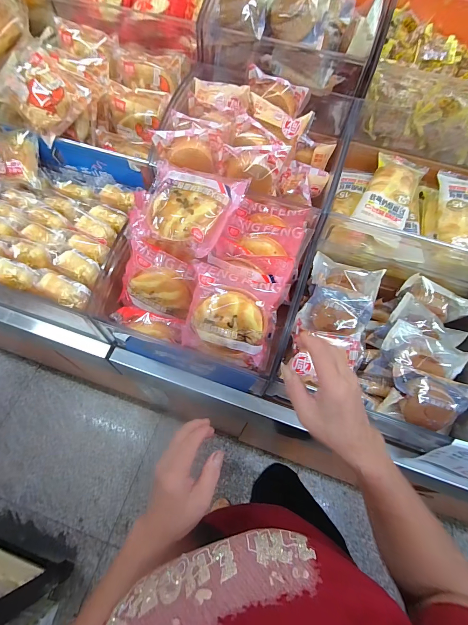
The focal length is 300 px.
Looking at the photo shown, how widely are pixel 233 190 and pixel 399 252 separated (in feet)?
1.010

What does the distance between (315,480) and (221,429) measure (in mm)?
414

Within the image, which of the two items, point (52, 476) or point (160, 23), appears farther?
point (52, 476)

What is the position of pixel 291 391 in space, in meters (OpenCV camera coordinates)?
(0.064, 0.087, 0.336)

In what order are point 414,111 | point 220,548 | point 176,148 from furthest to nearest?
point 414,111 > point 176,148 > point 220,548

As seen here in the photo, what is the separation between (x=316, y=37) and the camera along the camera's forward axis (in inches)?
19.36

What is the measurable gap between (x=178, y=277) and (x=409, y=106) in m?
0.503

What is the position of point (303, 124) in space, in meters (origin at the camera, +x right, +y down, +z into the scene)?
(0.119, -0.320, 0.519)

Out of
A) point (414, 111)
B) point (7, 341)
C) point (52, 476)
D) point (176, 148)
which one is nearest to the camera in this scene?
point (176, 148)

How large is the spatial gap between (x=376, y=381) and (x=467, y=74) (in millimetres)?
616

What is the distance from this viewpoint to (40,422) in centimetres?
125.2

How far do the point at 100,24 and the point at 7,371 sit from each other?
1.337 m

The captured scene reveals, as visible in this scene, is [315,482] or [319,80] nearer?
[319,80]

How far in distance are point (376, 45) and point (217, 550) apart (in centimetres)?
72.0

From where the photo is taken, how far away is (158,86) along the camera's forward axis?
559 mm

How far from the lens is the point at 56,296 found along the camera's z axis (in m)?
0.483

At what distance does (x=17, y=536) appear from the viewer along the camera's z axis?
1.080m

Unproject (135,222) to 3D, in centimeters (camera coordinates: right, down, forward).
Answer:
(-14.3, -13.2, 44.2)

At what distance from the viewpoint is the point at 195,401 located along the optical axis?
4.242ft

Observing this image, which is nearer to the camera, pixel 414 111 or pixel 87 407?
pixel 414 111

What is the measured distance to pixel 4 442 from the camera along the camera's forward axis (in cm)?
120.7

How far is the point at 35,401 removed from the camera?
1287 mm

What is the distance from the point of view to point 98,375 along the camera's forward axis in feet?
4.324
